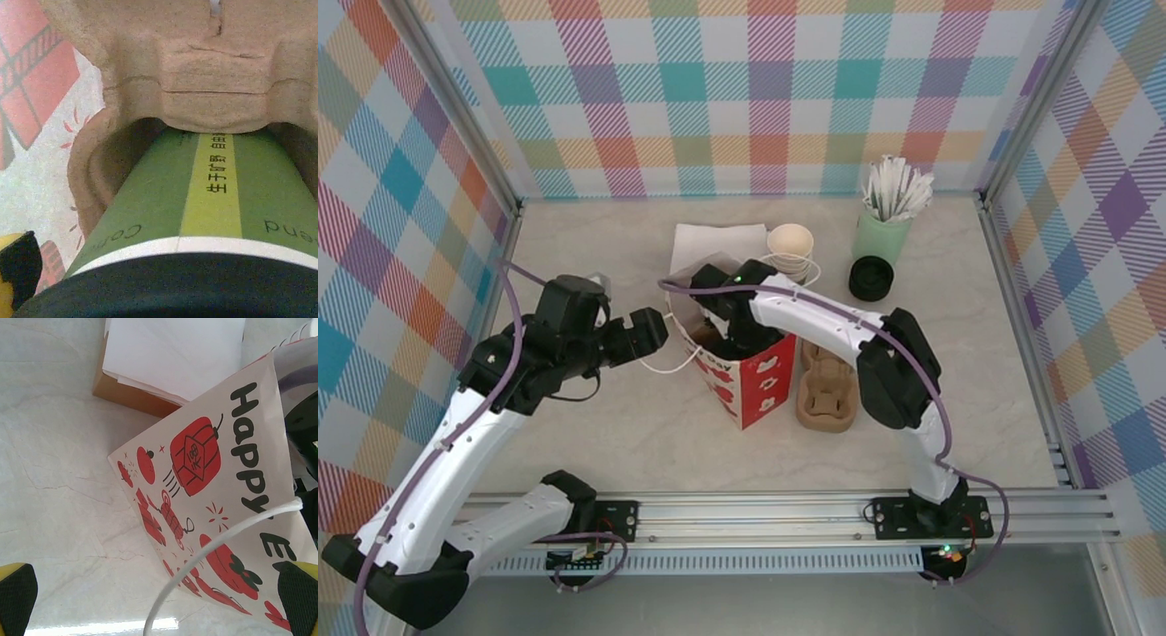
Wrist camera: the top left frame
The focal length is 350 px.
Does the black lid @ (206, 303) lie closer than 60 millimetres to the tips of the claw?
yes
